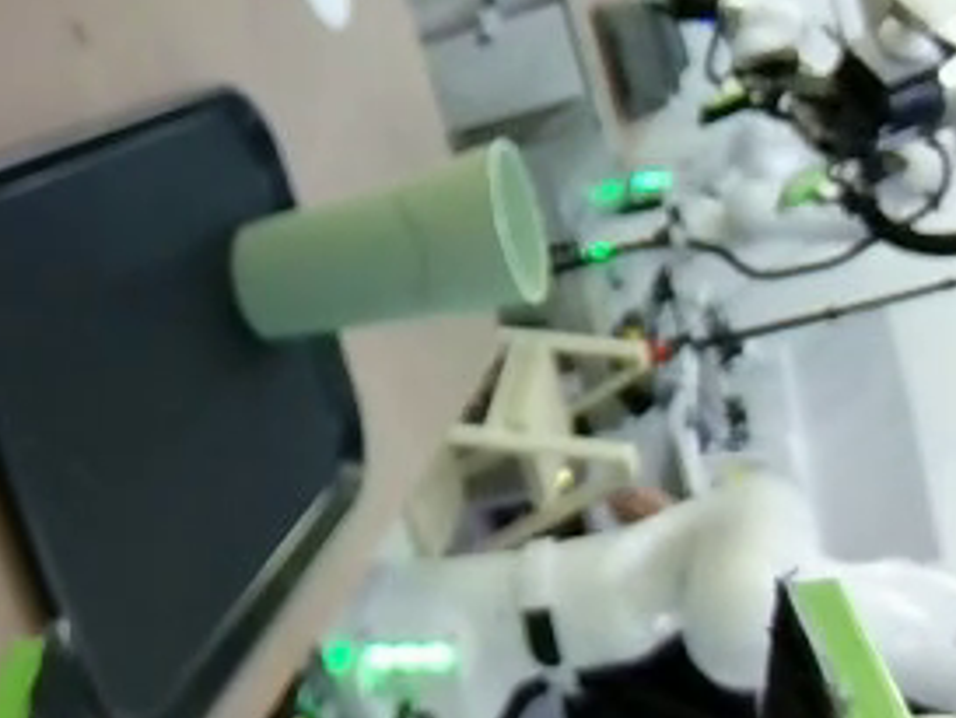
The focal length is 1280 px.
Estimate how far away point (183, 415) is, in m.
0.619
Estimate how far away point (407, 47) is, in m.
1.136
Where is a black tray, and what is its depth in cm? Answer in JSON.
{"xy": [169, 450], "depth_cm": 59.8}
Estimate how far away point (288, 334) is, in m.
0.718
